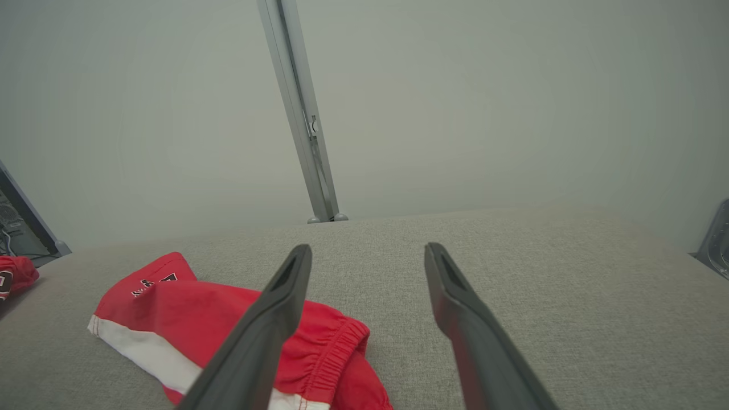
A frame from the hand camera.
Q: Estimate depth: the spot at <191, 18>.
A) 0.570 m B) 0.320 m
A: A
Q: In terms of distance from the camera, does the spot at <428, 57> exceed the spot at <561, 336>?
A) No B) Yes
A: B
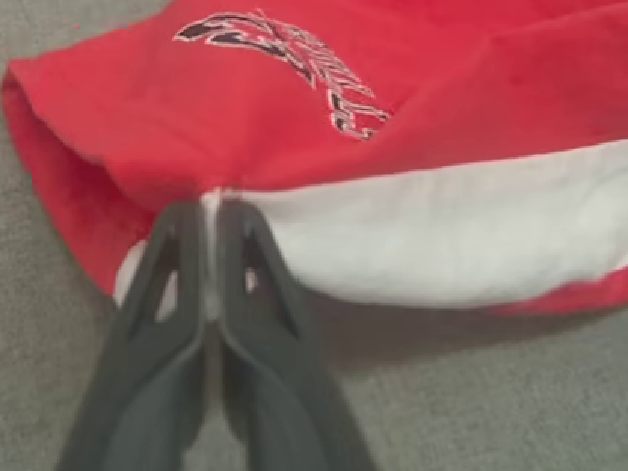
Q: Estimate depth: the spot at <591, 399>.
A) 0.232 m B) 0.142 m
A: A
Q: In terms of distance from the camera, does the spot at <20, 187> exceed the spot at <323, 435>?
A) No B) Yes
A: B
